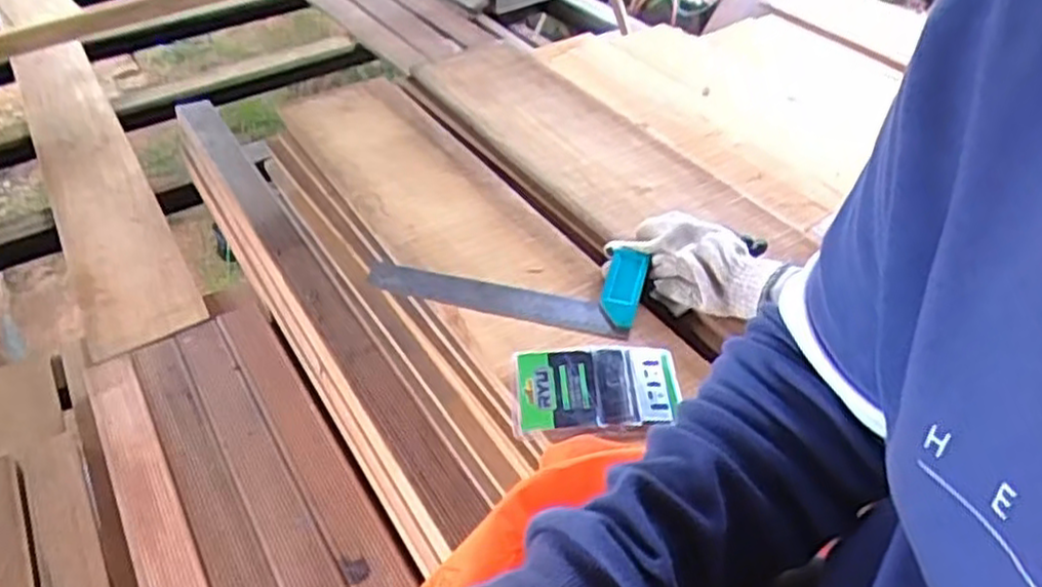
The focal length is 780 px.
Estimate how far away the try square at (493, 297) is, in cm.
85.0
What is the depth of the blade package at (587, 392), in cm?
72.7
